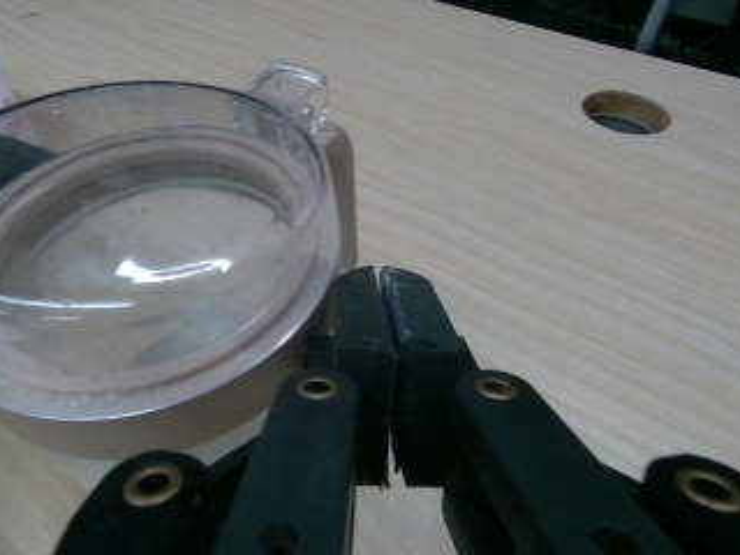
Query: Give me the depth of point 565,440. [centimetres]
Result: 6.2 centimetres
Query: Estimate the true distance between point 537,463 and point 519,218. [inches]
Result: 7.9 inches
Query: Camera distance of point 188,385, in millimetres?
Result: 83 millimetres
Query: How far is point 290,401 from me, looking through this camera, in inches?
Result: 2.6 inches
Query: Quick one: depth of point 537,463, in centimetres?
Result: 5.8 centimetres
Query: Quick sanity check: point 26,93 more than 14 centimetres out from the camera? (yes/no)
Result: yes
